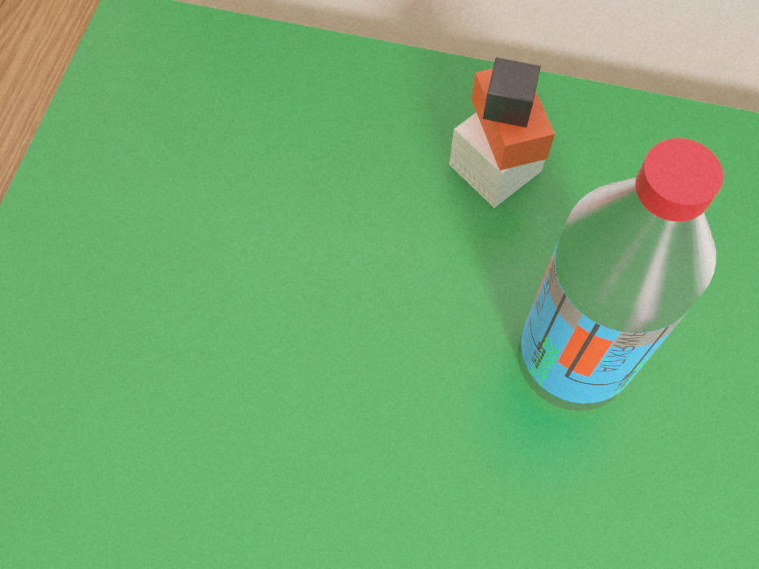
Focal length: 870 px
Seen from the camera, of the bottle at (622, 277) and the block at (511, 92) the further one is the block.
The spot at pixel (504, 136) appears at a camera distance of 0.503 m.
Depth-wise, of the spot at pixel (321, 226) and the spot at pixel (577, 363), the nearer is the spot at pixel (577, 363).
